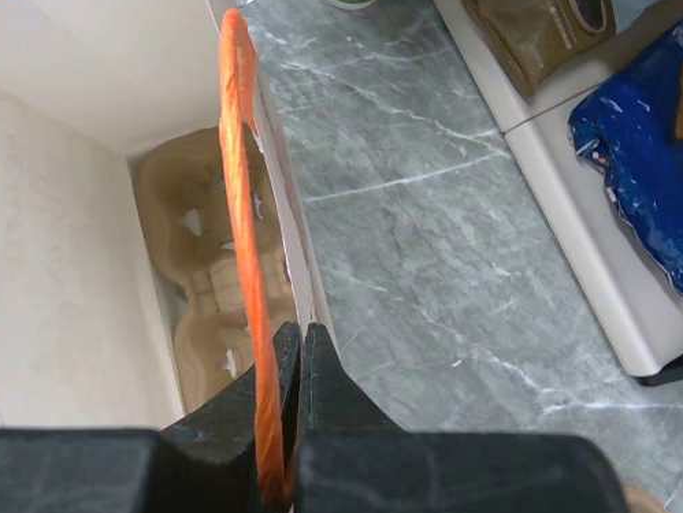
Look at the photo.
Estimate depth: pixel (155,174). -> 352 mm
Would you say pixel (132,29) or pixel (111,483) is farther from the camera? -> Pixel (132,29)
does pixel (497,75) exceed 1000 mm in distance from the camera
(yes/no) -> No
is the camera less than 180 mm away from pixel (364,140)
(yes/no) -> No
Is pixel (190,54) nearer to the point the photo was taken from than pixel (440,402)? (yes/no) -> Yes
